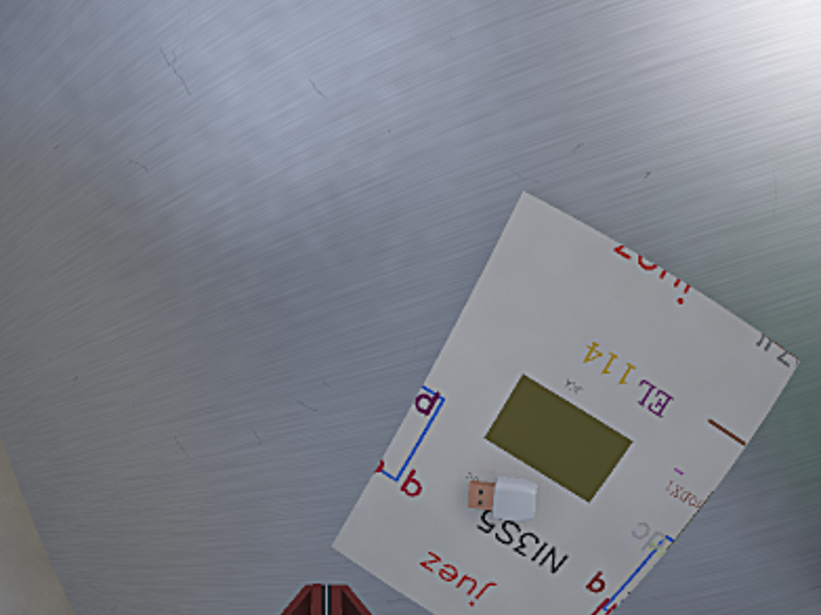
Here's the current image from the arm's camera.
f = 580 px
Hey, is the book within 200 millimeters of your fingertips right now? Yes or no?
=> yes
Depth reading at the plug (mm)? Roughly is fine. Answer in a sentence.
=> The plug appears at a camera distance of 238 millimeters.
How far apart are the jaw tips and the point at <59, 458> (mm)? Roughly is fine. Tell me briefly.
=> Distance from the fingertips to the point at <59, 458>: 359 millimeters.
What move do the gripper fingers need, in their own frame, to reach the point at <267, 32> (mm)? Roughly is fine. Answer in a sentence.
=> The displacement from the fingertips to the point at <267, 32> in the end-effector frame is 32 millimeters left, 227 millimeters up and 149 millimeters forward.
